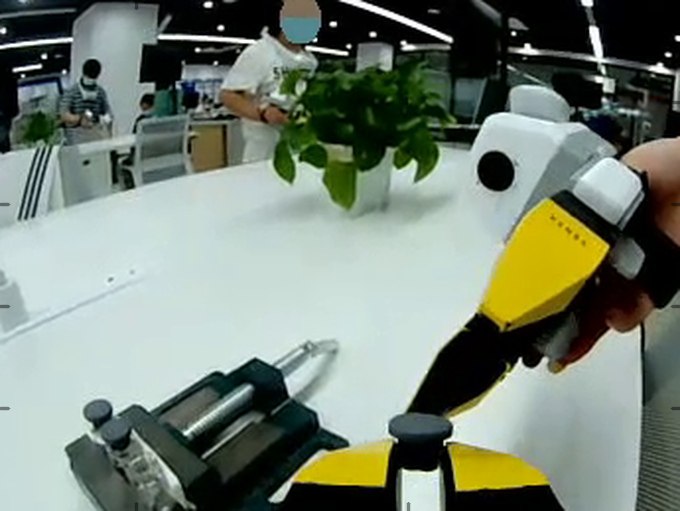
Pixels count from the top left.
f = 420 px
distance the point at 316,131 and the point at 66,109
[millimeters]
about 3733 millimetres
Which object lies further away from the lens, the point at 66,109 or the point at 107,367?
the point at 66,109
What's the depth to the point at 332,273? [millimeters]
about 524 millimetres
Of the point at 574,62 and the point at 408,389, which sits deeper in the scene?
the point at 574,62
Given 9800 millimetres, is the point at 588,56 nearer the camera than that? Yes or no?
yes
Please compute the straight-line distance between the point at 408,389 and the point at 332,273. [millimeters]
about 241 millimetres
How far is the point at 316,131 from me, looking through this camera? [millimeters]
about 730 millimetres
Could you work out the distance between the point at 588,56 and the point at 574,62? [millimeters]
about 231 millimetres
